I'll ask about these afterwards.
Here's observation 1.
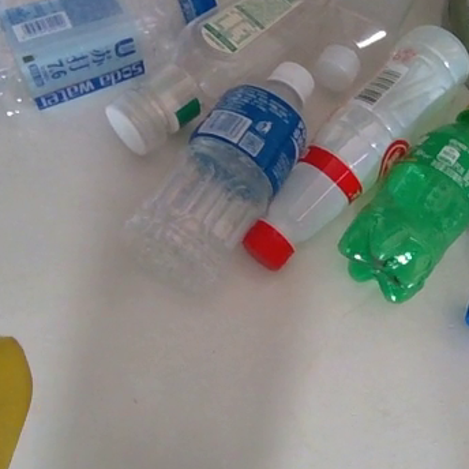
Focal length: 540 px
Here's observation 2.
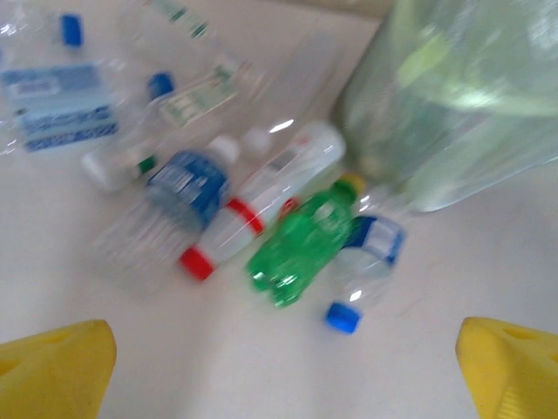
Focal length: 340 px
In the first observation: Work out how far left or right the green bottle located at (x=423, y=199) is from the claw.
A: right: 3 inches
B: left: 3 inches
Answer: A
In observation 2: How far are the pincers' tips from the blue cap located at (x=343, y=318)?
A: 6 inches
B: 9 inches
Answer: B
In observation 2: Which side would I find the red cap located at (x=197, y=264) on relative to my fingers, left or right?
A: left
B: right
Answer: A
